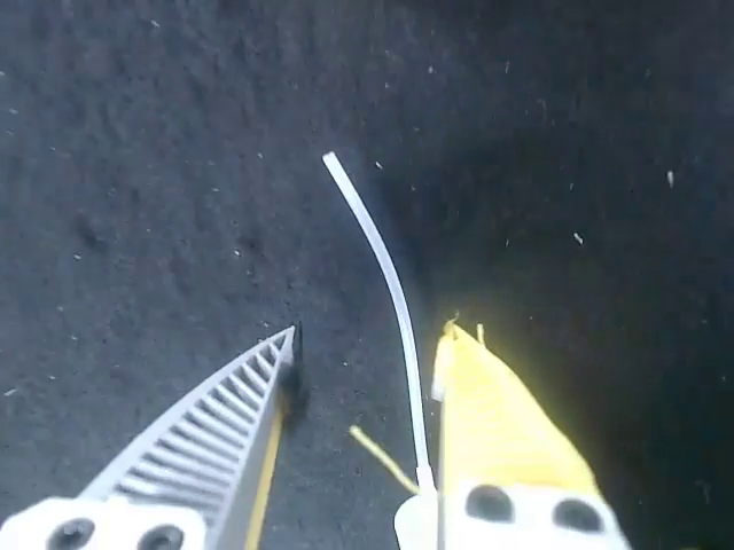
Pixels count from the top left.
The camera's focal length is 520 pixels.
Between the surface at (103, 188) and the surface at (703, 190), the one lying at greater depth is the surface at (103, 188).
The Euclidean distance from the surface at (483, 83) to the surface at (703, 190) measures 6.9 cm.
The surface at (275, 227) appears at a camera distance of 16.5 cm.
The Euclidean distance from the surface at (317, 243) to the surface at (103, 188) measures 7.3 cm.
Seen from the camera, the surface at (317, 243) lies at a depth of 16.4 cm.
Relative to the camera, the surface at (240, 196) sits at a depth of 16.6 cm.
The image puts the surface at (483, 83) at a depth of 15.3 cm.
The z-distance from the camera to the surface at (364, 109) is 15.8 cm.
